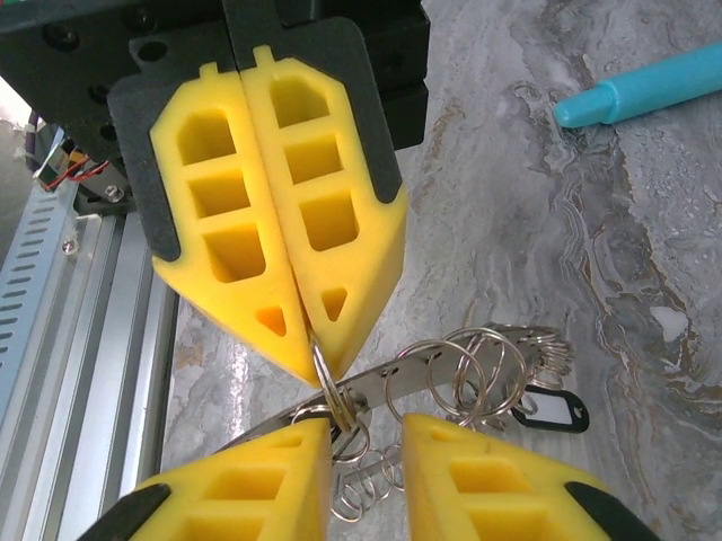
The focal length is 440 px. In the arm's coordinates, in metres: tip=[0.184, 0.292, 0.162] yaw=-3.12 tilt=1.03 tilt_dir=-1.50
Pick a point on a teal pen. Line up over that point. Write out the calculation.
Teal pen: at (688, 76)
Going straight down, the gripper lands at: (390, 507)
Gap right in the picture ~ 0.224 m
Gap up in the picture ~ 0.261 m
Picture right, in the arm's axes = (cos(yaw), sin(yaw)) = (cos(-3.12), sin(-3.12)) = (-1.000, -0.022)
Picture up, in the arm's axes = (-sin(yaw), cos(yaw)) = (0.022, -1.000)
Move = gap right * picture right + gap up * picture up = 0.224 * (-1.000, -0.022) + 0.261 * (0.022, -1.000) = (-0.218, -0.266) m
Target = tip + move = (0.184, 0.292) + (-0.218, -0.266) = (-0.034, 0.026) m
Distance to move = sqrt((-0.218)**2 + (-0.266)**2) = 0.344 m
Already lined up (within 0.02 m)? 0.344 >= 0.02, so no
